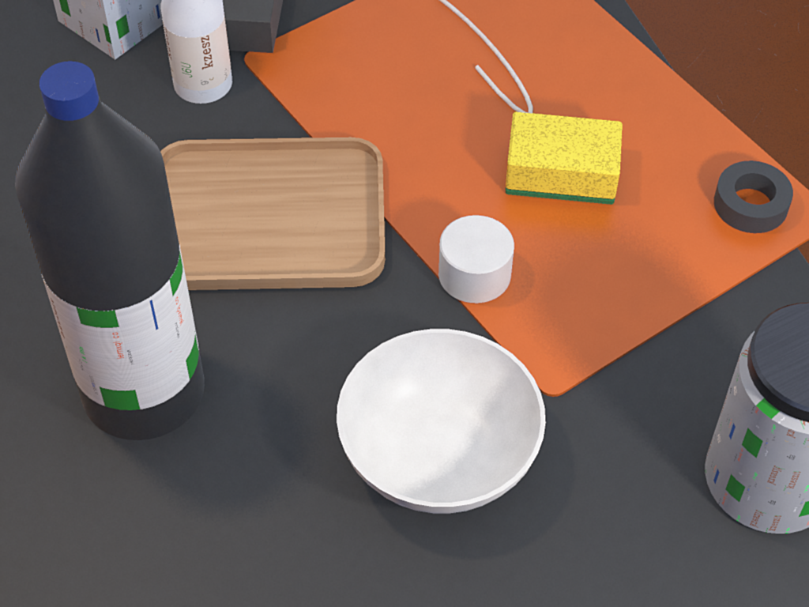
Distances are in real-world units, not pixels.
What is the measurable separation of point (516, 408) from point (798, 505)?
0.199 meters

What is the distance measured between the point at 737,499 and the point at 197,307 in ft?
1.362

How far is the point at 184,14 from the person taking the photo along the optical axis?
1.171m

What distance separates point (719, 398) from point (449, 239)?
0.226 meters

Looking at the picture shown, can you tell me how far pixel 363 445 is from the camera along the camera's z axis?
1034 millimetres

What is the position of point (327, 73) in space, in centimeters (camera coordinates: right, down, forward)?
(-6.5, -19.2, 126.2)

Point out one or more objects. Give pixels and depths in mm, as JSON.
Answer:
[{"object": "cylinder", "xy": [475, 258], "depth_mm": 1099}, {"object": "sponge", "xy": [564, 158], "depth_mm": 1157}]

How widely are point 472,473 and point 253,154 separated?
33.5cm

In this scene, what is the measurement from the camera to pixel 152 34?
4.240 ft

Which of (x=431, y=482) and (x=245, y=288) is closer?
(x=431, y=482)

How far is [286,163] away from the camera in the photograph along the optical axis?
3.935 ft

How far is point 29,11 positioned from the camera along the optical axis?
4.292 feet

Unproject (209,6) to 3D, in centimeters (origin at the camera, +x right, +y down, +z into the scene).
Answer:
(-15.2, -23.1, 117.5)

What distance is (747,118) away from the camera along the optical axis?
94.89 inches

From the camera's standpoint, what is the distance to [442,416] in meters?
1.064

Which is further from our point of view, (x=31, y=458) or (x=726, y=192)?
(x=726, y=192)

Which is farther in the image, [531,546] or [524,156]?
[524,156]

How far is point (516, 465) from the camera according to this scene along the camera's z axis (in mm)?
1021
